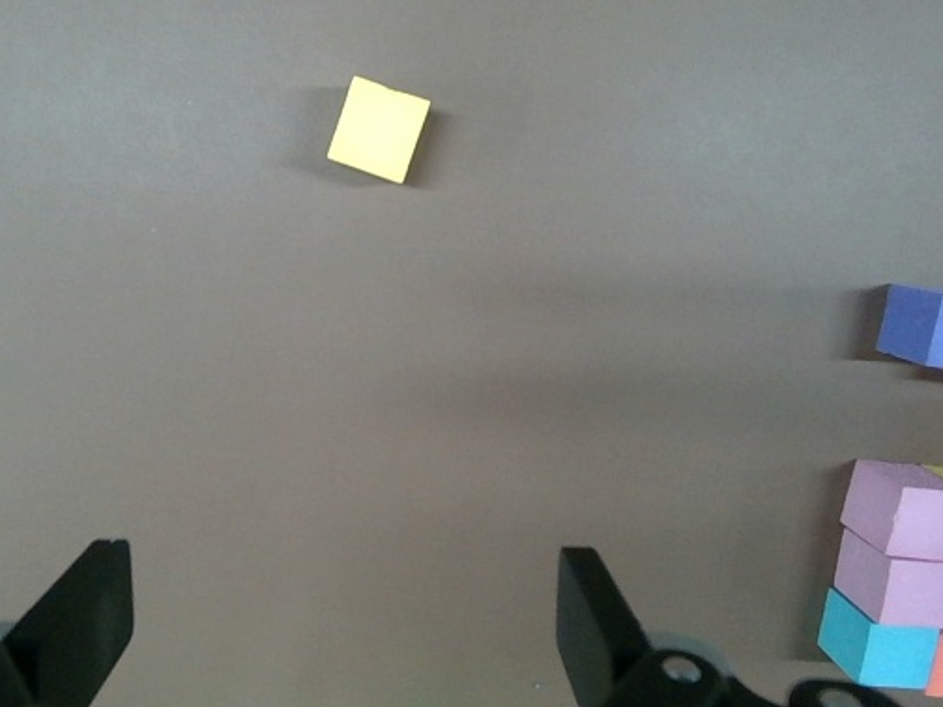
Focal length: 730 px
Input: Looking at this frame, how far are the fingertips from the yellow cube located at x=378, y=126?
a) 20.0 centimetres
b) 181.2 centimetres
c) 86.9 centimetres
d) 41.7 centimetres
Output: d
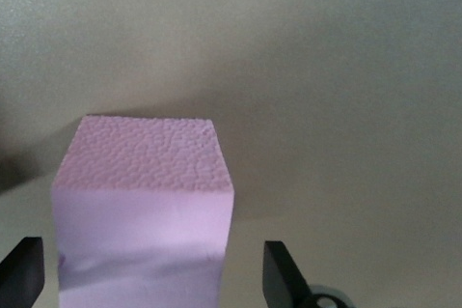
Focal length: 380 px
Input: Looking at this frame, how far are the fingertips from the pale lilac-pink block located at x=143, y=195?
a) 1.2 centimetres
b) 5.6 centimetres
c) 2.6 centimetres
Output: b
